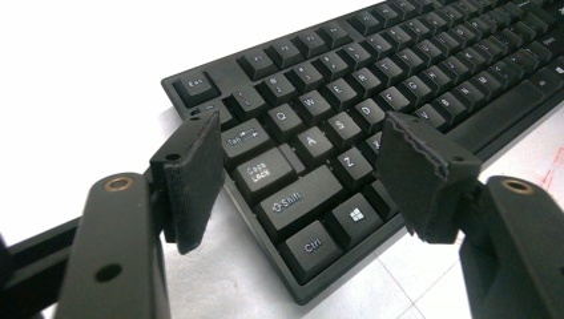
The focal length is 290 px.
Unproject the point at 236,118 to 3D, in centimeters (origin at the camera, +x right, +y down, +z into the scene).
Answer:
(-2.2, -2.0, 14.3)

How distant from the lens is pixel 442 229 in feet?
0.248

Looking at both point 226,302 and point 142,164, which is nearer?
point 226,302

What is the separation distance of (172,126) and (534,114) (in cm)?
21.5

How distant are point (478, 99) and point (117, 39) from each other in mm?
225

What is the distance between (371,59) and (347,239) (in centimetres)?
11.3

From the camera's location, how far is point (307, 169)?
136 mm

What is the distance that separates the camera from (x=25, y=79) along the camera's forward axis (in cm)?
16.0

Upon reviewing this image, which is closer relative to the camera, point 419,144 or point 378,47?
point 419,144

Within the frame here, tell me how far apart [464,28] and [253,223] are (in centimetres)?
20.0

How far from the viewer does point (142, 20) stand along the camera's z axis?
19.6 centimetres

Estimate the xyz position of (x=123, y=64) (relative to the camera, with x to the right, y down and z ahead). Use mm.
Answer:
(-96, -57, 174)

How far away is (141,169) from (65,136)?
44 millimetres

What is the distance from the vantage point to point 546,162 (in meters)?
0.175

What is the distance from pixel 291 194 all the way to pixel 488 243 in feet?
0.244

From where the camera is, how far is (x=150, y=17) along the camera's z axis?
19.8 centimetres

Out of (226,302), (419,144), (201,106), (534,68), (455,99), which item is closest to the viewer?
(419,144)

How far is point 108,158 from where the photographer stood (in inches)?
5.60

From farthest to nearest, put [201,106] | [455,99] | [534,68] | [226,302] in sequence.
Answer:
[534,68], [455,99], [201,106], [226,302]

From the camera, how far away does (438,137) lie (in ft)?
0.270

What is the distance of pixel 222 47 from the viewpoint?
0.192 m

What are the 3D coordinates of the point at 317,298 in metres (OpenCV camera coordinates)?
(0.015, 0.059, 0.121)

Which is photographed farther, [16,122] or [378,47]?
[378,47]
